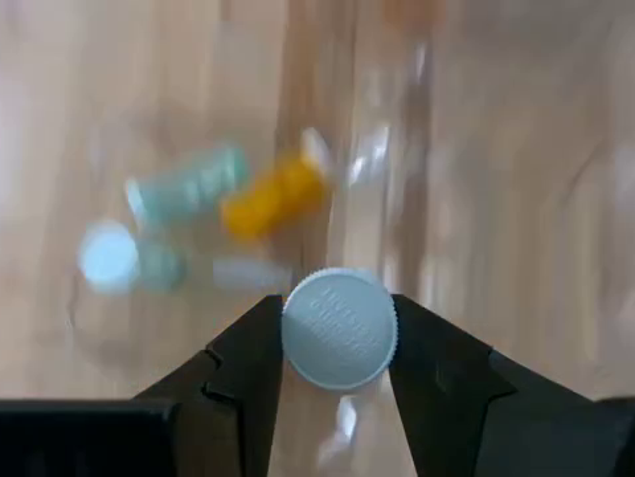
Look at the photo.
pixel [471, 281] z-depth: 23.9 cm
pixel [498, 292] depth: 23.7 cm
d(pixel [199, 215], pixel [28, 54]): 16.5 cm
pixel [136, 280] camera depth: 24.6 cm
depth to pixel [249, 235]: 24.7 cm
spatial distance pixel [105, 301] to pixel [249, 235]: 9.3 cm
